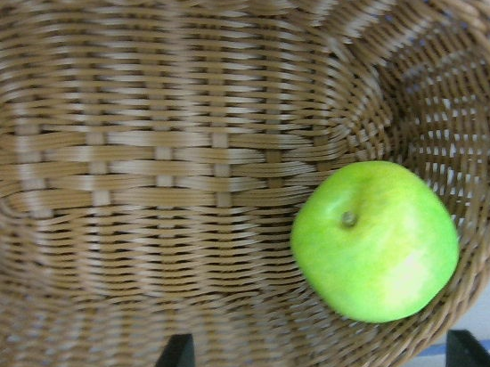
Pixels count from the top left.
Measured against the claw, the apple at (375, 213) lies right.
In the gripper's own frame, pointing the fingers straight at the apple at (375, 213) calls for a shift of 1.2 inches to the right and 1.6 inches up.
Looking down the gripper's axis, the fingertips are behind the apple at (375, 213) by 1.9 inches.
